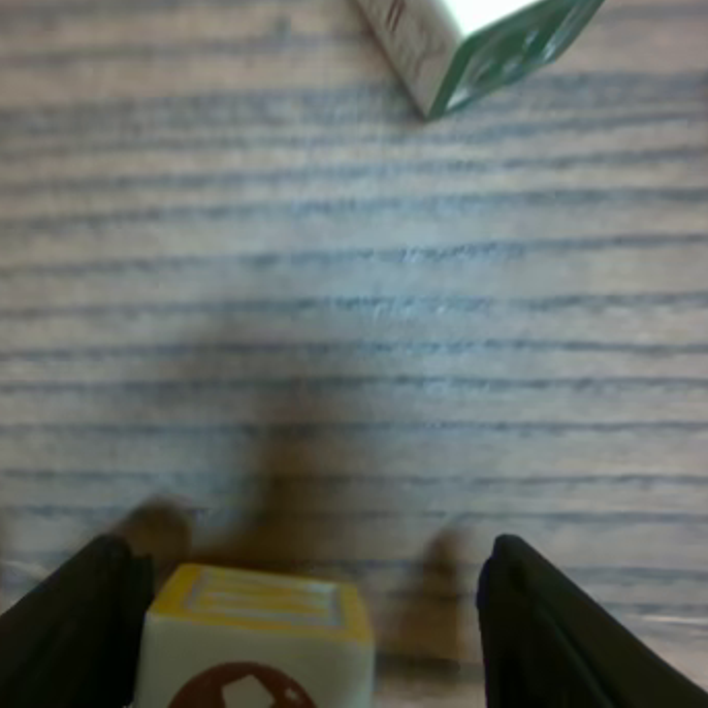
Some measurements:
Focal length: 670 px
<question>The white cube at (256, 636), left or right of the fingertips, and how much (centimeters)? Answer in JSON. Count right as positive.</question>
<answer>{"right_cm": -0.3}</answer>
